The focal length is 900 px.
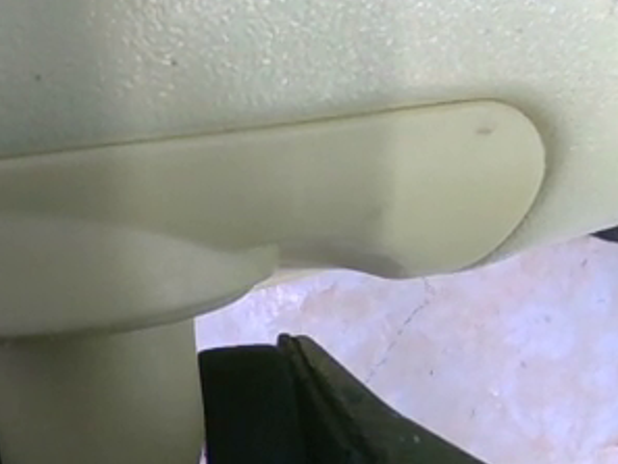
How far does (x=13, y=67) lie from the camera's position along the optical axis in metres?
0.08

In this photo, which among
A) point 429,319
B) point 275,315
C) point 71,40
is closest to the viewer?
point 71,40

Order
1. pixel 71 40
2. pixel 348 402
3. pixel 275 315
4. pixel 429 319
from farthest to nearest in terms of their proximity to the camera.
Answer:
pixel 429 319 → pixel 275 315 → pixel 348 402 → pixel 71 40

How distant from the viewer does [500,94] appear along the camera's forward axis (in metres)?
0.10

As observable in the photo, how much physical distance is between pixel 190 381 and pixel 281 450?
0.042 feet

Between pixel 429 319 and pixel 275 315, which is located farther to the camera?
pixel 429 319

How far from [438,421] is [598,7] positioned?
1.024ft

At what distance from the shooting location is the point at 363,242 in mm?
95

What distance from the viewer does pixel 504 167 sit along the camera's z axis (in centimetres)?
9.9

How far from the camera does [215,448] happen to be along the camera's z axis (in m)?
0.10

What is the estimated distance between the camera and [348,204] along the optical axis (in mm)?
93

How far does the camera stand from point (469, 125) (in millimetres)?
95

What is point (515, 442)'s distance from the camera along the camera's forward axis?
16.17 inches

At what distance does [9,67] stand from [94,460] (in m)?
0.04

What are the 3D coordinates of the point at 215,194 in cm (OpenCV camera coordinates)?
(-0.9, -0.4, 8.9)

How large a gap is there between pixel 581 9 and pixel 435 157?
2.0 cm

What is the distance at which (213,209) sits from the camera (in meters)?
0.09

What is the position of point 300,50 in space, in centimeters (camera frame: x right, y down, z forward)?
(-0.1, -1.7, 8.6)

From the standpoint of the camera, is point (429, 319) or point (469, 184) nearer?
point (469, 184)

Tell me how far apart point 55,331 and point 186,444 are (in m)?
0.02

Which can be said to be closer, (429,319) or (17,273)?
(17,273)

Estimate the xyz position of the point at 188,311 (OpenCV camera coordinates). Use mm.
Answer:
(-13, 8, 93)

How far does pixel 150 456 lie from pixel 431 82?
1.97 inches
